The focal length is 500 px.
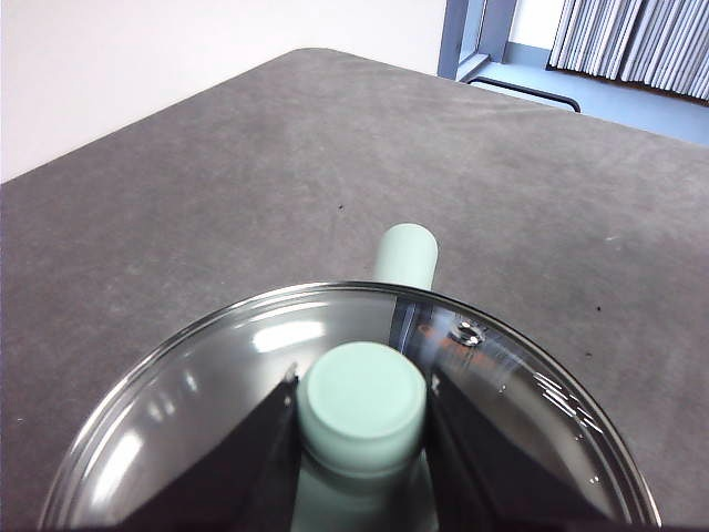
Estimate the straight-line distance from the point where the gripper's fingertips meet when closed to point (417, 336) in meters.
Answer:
0.058

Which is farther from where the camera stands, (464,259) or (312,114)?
(312,114)

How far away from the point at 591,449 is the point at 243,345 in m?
0.115

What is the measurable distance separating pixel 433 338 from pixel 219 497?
12.1 centimetres

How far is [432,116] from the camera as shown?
661 mm

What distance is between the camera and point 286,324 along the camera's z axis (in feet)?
0.603

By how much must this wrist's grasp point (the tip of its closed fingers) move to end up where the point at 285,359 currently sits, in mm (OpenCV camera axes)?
(-28, 6, 48)

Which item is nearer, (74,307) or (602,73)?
(74,307)

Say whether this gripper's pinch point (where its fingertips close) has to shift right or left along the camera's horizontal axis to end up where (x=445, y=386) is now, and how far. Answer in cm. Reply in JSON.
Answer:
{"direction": "right", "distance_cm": 1.7}

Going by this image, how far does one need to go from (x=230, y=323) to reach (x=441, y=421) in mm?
103

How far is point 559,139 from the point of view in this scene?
63.4 centimetres

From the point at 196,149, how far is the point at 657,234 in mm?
483

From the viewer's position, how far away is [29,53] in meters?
0.466

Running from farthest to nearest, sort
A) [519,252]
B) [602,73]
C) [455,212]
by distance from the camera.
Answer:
1. [602,73]
2. [455,212]
3. [519,252]

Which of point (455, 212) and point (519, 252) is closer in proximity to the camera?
point (519, 252)

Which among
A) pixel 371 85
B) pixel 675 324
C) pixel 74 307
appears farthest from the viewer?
pixel 371 85

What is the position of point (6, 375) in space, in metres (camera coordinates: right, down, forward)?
(-0.231, 0.070, 0.326)

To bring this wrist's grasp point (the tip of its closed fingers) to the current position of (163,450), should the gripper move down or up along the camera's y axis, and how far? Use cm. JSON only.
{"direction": "down", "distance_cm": 2.8}

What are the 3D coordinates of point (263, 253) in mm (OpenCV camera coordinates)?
(-86, -12, 433)

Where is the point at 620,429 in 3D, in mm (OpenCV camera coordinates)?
(164, 104, 323)

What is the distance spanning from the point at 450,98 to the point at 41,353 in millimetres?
585

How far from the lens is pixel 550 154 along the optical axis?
0.602m

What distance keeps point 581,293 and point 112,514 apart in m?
0.379

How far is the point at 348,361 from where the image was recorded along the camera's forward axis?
113 millimetres

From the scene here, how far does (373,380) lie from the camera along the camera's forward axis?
0.358ft

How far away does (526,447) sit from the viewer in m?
0.158

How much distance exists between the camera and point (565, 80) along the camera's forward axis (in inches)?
122.89
